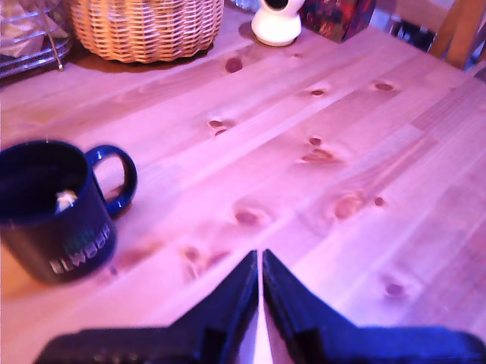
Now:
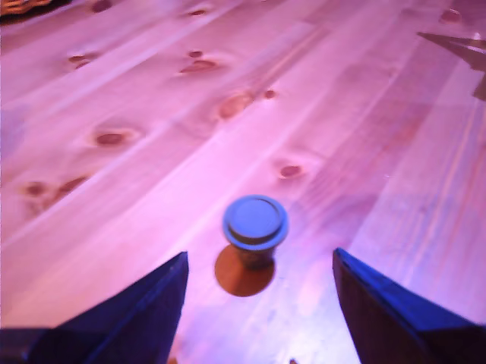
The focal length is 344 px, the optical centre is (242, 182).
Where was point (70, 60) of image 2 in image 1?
[210, 124]
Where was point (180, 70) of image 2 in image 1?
[302, 157]
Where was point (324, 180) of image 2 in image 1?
[422, 307]
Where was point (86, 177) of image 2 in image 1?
[229, 252]
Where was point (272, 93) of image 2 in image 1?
[381, 201]
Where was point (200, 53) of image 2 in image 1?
[319, 141]
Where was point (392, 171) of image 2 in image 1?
[479, 311]
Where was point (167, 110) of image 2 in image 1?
[292, 198]
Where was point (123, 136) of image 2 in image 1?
[257, 217]
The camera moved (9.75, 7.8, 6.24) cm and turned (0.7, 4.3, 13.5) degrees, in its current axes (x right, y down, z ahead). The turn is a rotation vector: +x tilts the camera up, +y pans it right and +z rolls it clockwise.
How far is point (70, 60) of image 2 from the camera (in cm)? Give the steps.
Same point in image 1: (210, 124)
Lens distortion: small
With the camera's turn undone = (210, 124) rotated by (-0.7, -4.3, -13.5) degrees = (172, 140)
Parallax in x = 172 − 70 = 102 px
Pixels from centre = 172 − 242 = -70 px
Depth = (focal length × move right − pixels from centre × move ahead) / parallax = (344 × 9.75 − (-70) × 6.24) / 102 = (3354 − (-436.8)) / 102 = 3790.8 / 102 = 37.2 cm
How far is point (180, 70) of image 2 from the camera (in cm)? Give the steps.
Same point in image 1: (302, 157)
Lens distortion: small
With the camera's turn undone = (302, 157) rotated by (-0.7, -4.3, -13.5) degrees = (269, 151)
Parallax in x = 269 − 180 = 89 px
Pixels from centre = 269 − 242 = 27 px
Depth = (focal length × move right − pixels from centre × move ahead) / parallax = (344 × 9.75 − 27 × 6.24) / 89 = (3354 − 168.48) / 89 = 3185.52 / 89 = 35.8 cm
